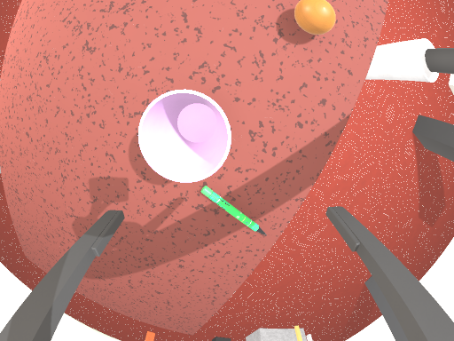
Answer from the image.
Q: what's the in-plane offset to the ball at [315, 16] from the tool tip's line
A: Right 10.5 cm, up 15.6 cm.
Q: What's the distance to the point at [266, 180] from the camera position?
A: 28.9 cm.
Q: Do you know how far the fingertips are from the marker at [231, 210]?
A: 21.2 cm.
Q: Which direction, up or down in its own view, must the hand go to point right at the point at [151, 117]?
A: Up.
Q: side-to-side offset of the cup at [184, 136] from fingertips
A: Left 5.3 cm.
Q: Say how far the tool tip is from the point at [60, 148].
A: 35.6 cm.
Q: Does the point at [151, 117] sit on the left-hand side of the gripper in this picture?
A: Yes.
